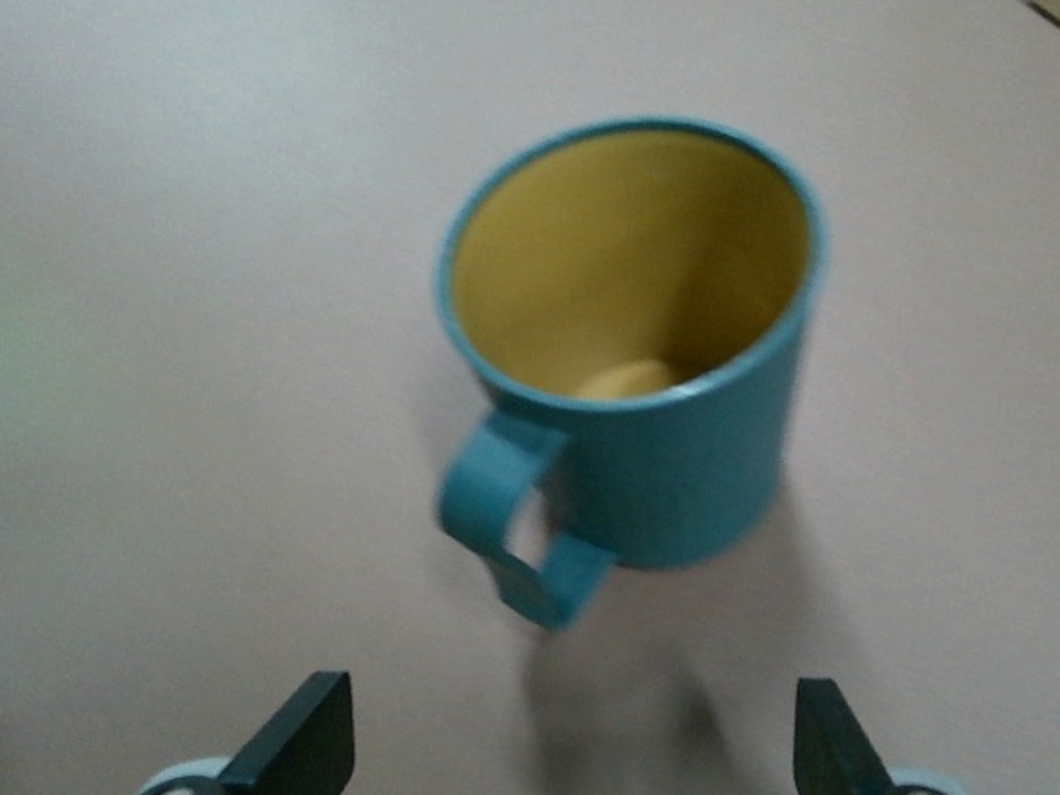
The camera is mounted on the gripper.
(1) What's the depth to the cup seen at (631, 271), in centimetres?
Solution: 22.0 centimetres.
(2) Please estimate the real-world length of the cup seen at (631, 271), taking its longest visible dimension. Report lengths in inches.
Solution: 4.7 inches.
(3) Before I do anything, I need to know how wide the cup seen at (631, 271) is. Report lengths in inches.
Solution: 2.7 inches.
